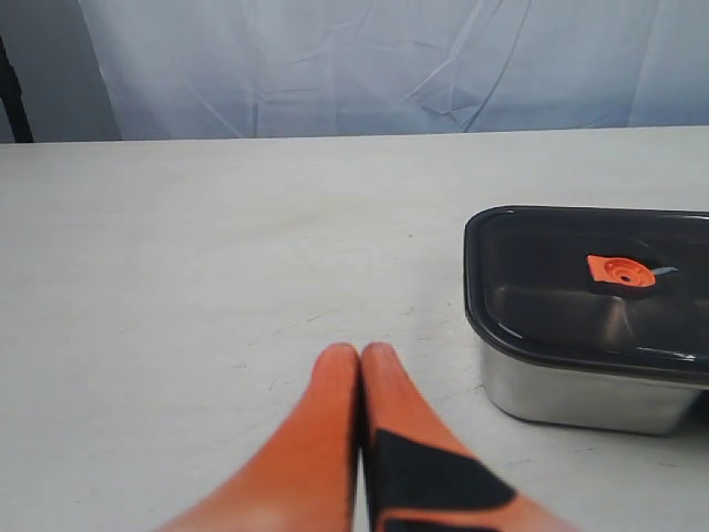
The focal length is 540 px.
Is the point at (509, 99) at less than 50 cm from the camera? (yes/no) No
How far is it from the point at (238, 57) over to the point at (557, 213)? ~48 cm
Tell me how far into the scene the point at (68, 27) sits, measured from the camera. ~68 cm
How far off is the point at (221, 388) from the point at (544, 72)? ~58 cm
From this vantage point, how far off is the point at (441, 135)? ~68 cm
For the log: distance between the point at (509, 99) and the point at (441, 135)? ~12 cm
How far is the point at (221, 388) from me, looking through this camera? ~34 cm
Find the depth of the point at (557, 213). ~38 cm
